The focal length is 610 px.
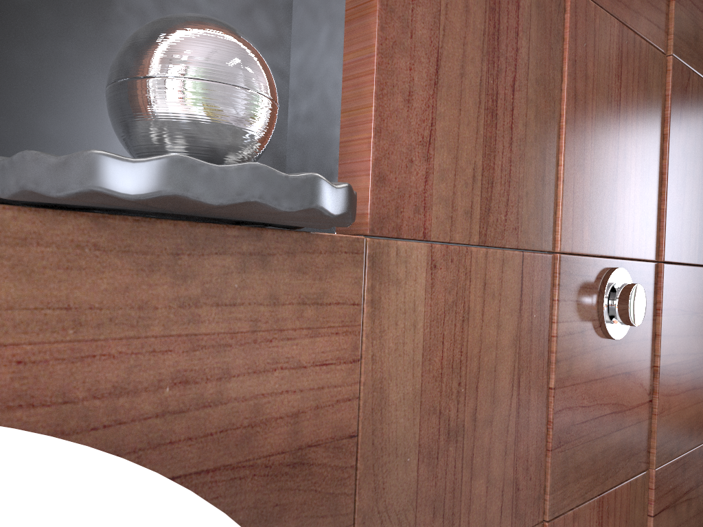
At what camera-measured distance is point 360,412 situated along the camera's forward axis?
19.8 inches

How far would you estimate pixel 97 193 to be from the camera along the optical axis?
284mm

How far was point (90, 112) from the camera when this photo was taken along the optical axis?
46 centimetres

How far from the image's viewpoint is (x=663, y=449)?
952 millimetres

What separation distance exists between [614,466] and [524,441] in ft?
0.81

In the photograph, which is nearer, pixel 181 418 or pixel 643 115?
pixel 181 418

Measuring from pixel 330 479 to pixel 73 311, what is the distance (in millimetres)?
243

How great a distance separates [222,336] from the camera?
408 millimetres

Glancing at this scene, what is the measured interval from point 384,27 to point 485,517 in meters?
0.49

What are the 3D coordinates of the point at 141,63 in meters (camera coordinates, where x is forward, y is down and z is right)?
(0.33, -0.11, -0.11)

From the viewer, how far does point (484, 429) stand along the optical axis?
2.06 ft

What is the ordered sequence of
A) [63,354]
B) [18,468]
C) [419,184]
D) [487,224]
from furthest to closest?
[487,224]
[419,184]
[63,354]
[18,468]

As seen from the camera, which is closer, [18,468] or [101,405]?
[18,468]

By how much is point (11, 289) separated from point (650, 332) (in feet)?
2.87

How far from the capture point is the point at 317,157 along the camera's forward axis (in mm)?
553

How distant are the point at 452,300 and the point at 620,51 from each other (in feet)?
1.56

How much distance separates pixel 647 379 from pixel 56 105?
2.83ft

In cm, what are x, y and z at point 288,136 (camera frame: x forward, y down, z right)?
(58, -12, -6)

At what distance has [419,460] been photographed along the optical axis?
1.82 feet

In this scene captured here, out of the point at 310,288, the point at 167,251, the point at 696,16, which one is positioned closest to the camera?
the point at 167,251

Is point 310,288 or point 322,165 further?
point 322,165

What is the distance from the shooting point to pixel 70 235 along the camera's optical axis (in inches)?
13.3

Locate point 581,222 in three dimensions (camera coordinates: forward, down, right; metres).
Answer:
(0.75, -0.05, 0.29)
